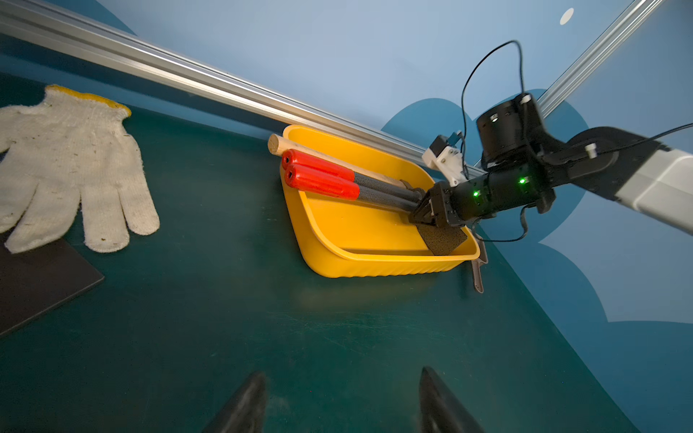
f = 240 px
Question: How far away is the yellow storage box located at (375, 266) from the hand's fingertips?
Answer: It measures 21.4 centimetres.

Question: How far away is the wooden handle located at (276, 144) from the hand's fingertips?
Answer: It measures 24.8 centimetres.

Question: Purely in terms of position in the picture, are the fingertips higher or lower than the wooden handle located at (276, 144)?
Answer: In the picture, the fingertips appear lower than the wooden handle located at (276, 144).

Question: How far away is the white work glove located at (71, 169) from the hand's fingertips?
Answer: It measures 32.1 centimetres.

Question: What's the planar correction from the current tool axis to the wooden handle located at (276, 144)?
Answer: To center the wooden handle located at (276, 144) on the tool axis, the gripper moves 7.6 centimetres to the left and 4.9 centimetres up.

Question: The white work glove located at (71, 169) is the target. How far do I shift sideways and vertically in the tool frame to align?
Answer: Aligning the claw with the white work glove located at (71, 169) in gripper coordinates takes 26.5 centimetres to the left and 3.6 centimetres up.

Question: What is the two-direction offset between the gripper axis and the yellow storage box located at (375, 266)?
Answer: Go 4.2 centimetres to the right and 8.3 centimetres down.

